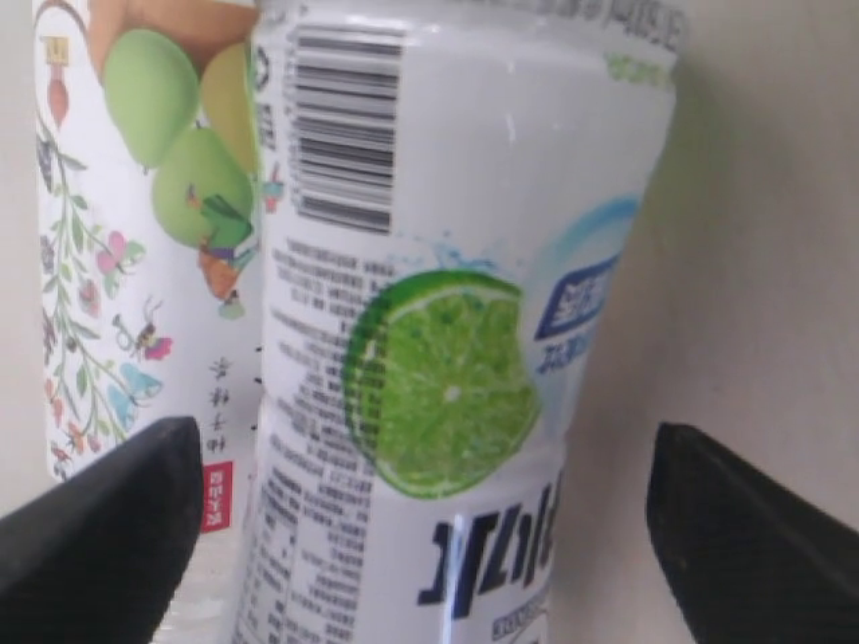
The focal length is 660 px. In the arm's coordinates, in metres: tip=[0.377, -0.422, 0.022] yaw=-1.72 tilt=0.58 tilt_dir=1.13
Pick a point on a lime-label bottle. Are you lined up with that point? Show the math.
Lime-label bottle: pixel (443, 391)
Where the gripper would land: (436, 468)
Error right in the image ≈ 0.011 m
Error up in the image ≈ 0.022 m
Image right, in the arm's axes = (cos(yaw), sin(yaw)) = (cos(-1.72), sin(-1.72)) = (-0.149, -0.989)
Image up, in the arm's axes = (-sin(yaw), cos(yaw)) = (0.989, -0.149)
Move = error right × image right + error up × image up = 0.011 × (-0.149, -0.989) + 0.022 × (0.989, -0.149) = (0.020, -0.014) m
New position = tip + move = (0.377, -0.422) + (0.020, -0.014) = (0.397, -0.436) m
Length of the move = √(0.020² + (-0.014)²) = 0.024 m
Lined up (within 0.02 m)? 0.024 ≥ 0.02, so no
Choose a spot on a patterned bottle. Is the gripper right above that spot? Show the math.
Patterned bottle: pixel (120, 228)
Where the gripper would land: (436, 468)
Error right in the image ≈ -0.061 m
Error up in the image ≈ 0.041 m
Image right, in the arm's axes = (cos(yaw), sin(yaw)) = (cos(-1.72), sin(-1.72)) = (-0.149, -0.989)
Image up, in the arm's axes = (-sin(yaw), cos(yaw)) = (0.989, -0.149)
Move = error right × image right + error up × image up = -0.061 × (-0.149, -0.989) + 0.041 × (0.989, -0.149) = (0.050, 0.054) m
New position = tip + move = (0.377, -0.422) + (0.050, 0.054) = (0.427, -0.368) m
Length of the move = √(0.050² + 0.054²) = 0.074 m
Lined up (within 0.02 m)? 0.074 ≥ 0.02, so no
